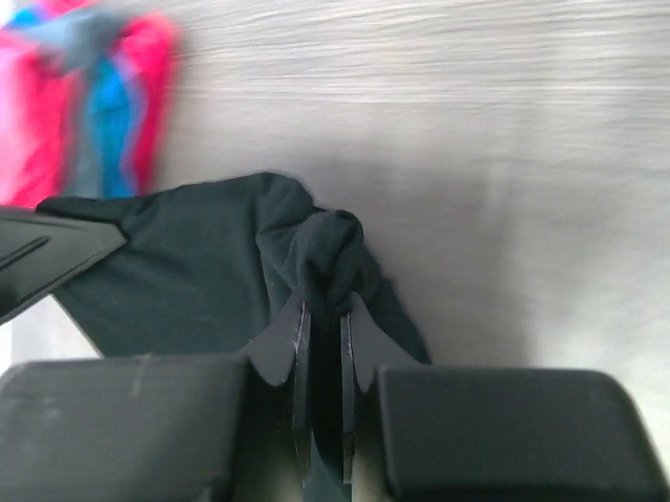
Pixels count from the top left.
viewer distance to the blue t-shirt at x=105, y=115: 327 mm
the black t-shirt at x=188, y=282 ↔ the point at x=69, y=37 distance: 240 mm
the black t-shirt at x=188, y=282 farther than the point at x=294, y=324 by: 122 mm
